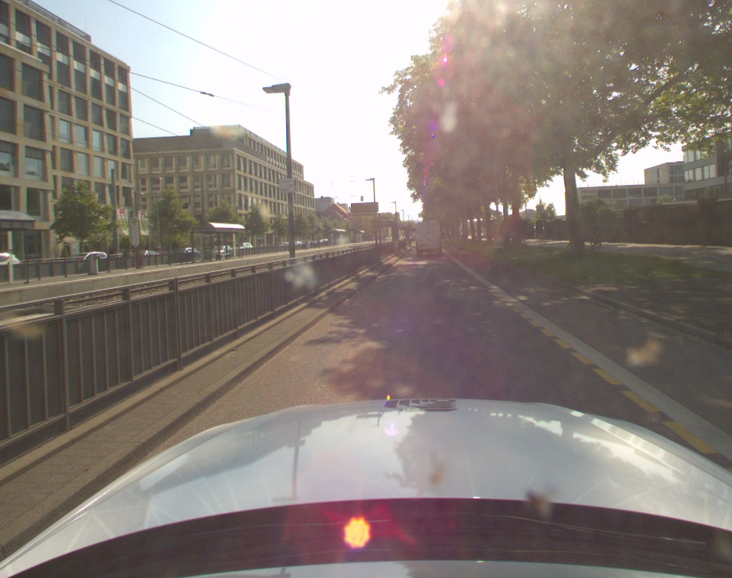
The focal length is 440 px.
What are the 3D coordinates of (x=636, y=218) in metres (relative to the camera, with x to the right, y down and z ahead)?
(20.63, -5.21, 30.69)

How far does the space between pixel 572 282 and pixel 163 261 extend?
2688cm

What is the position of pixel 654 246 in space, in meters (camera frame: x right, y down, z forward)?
(17.10, -2.36, 23.87)

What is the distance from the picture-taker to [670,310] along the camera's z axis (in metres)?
7.21

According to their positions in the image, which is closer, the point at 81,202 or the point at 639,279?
the point at 639,279

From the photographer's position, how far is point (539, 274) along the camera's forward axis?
14.1 m

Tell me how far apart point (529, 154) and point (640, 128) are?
6.47 metres

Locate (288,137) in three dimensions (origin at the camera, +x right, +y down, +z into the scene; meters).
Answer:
(-1.61, -3.18, 9.19)

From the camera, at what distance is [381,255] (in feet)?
82.8

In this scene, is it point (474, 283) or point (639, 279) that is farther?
point (474, 283)

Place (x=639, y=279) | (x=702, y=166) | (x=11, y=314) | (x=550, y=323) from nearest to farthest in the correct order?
1. (x=550, y=323)
2. (x=639, y=279)
3. (x=11, y=314)
4. (x=702, y=166)

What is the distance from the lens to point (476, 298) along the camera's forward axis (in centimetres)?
1038

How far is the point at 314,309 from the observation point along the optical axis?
891 centimetres

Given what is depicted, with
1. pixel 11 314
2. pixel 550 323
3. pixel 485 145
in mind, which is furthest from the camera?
pixel 485 145

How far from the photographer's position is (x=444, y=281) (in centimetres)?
1459

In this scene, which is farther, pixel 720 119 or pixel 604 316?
pixel 720 119

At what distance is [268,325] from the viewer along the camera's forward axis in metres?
7.15

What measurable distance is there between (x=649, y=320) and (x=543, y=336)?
2485mm

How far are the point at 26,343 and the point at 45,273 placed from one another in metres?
18.6

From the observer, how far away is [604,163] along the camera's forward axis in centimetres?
3100

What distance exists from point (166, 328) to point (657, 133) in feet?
83.0

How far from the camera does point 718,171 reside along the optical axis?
213ft

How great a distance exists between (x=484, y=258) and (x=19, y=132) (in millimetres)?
42389
